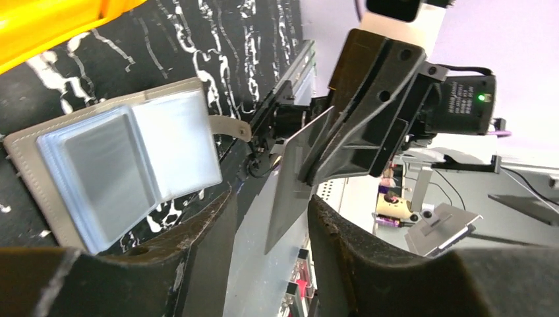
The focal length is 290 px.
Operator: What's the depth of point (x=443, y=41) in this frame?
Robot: approximately 58.2 cm
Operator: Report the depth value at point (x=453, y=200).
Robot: approximately 86.8 cm
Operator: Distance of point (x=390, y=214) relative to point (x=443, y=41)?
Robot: approximately 256.2 cm
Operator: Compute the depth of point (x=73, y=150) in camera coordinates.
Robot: approximately 18.1 cm
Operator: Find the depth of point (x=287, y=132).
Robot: approximately 49.5 cm
